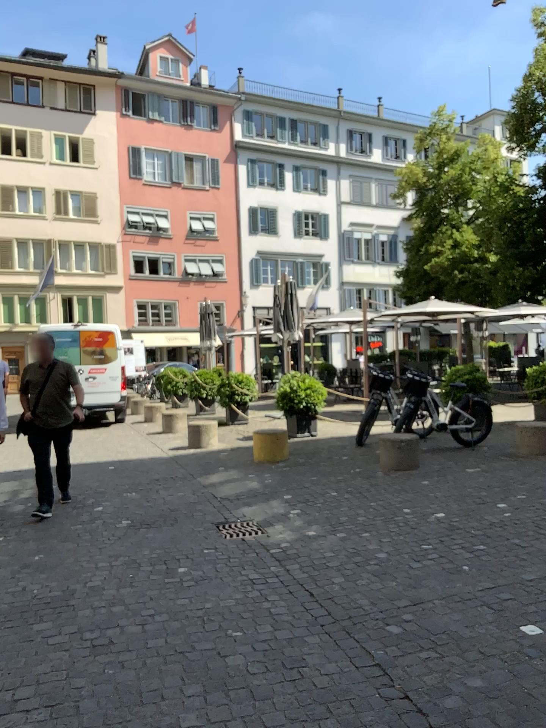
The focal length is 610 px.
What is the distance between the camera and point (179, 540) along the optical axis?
4.84 m

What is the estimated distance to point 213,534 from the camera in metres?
4.98

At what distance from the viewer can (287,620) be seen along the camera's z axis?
3.32m

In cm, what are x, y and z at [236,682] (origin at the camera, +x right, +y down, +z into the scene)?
(-17, 141, 268)

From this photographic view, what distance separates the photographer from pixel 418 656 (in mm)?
2859

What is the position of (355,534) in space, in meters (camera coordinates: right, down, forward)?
(0.64, 1.37, 4.84)

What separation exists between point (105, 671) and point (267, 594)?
1.16 metres

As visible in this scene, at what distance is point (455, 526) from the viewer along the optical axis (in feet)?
16.0

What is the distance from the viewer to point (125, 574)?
408 cm

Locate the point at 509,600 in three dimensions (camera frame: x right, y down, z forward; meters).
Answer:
(1.31, 1.33, 3.41)

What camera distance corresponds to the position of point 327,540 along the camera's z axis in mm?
4738

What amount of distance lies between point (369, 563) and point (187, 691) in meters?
1.86

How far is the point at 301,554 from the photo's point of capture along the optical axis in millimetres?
4430

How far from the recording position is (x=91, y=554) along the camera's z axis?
178 inches
